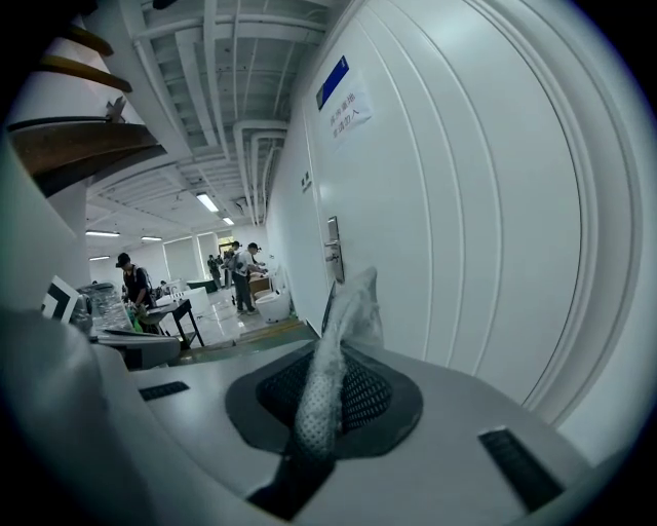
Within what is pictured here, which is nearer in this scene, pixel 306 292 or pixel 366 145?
pixel 366 145

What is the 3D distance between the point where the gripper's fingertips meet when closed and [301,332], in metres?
1.937

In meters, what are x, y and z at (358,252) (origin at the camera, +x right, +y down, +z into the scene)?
(0.112, -0.046, 0.608)

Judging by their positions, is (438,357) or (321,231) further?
(321,231)

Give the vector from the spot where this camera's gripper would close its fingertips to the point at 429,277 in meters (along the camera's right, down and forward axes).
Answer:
(0.260, -0.017, 0.250)

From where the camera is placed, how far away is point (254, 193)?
269.5cm

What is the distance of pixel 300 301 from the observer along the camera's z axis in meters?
2.076

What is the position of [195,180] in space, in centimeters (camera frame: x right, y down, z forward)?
(-247.4, -153.1, 210.3)

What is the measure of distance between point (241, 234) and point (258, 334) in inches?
123.74

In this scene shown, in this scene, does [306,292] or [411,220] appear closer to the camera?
[411,220]

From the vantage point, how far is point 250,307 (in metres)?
3.206

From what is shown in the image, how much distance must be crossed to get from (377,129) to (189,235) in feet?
18.064

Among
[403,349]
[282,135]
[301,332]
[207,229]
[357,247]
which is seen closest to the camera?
[403,349]

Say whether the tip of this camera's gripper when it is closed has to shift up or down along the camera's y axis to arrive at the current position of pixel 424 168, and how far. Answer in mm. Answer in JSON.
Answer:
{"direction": "up", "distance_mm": 277}

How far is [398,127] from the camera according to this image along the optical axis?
0.316 m

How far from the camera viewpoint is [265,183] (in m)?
2.353

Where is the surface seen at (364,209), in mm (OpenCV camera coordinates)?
(121, -192, 522)

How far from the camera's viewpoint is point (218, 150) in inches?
53.67

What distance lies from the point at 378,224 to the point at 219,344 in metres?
2.254

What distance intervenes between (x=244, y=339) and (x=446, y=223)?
7.505ft

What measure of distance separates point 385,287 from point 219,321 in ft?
12.261

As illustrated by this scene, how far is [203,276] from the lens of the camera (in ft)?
13.594

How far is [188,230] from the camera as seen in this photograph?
343.1 cm

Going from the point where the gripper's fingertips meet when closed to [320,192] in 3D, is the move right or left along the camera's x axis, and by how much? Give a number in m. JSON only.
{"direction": "left", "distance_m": 0.046}

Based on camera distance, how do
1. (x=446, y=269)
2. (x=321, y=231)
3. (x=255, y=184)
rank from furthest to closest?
(x=255, y=184)
(x=321, y=231)
(x=446, y=269)

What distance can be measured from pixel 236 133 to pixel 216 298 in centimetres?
530.3

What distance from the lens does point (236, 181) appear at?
102.09 inches
